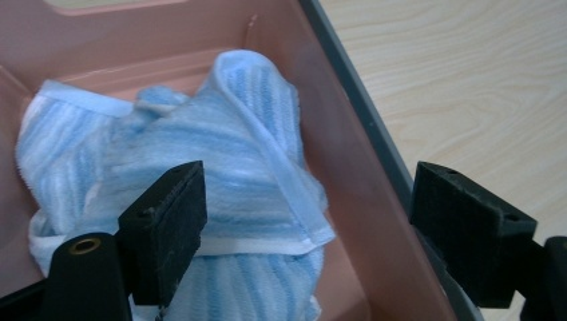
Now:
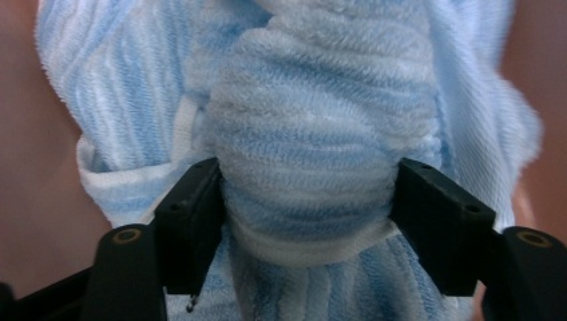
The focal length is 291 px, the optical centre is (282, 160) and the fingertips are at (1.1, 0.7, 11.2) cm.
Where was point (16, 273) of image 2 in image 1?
out of view
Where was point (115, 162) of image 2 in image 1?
[60, 228]
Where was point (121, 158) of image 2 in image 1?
[64, 225]
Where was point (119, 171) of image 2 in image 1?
[62, 235]
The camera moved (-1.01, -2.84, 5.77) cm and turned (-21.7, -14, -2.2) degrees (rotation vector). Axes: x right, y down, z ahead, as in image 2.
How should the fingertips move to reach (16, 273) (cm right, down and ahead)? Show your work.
Match in image 1: out of view, so can't triangulate
Estimated depth ≈ 13.4 cm
Right of the camera ≈ -12.4 cm
Down from the camera ≈ 5.3 cm
From the fingertips = (right, down, depth) - fingertips = (-12.4, 5.3, 13.4) - (1.1, 0.7, 11.2) = (-13.5, 4.6, 2.2) cm
Between the fingers? no
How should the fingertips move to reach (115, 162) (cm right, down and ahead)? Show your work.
Match in image 1: (60, 228)
Lens distortion: small
Corrected for the turn = (60, 228) rotated by (21.7, 14, 2.2) degrees = (158, 108)
Parallax in y = 108 - 162 = -54 px
Pixels from centre = 108 - 160 = -52 px
Depth = (focal length · move down - pixels from centre · move ahead) / parallax = (291 · (-2.84) - (-52) · 5.77) / (-54) = (-826.44 - (-300.04)) / (-54) = -526.4 / (-54) = 9.7 cm
Right of the camera = (x - centre x) · depth / focal length = (115 - 282) · 9.7 / 291 = -5.6 cm
Down from the camera = (y - centre y) · depth / focal length = (162 - 160) · 9.7 / 291 = 0.1 cm
From the fingertips = (right, down, depth) - fingertips = (-5.6, 0.1, 9.7) - (1.1, 0.7, 11.2) = (-6.7, -0.6, -1.5) cm
Between the fingers? no
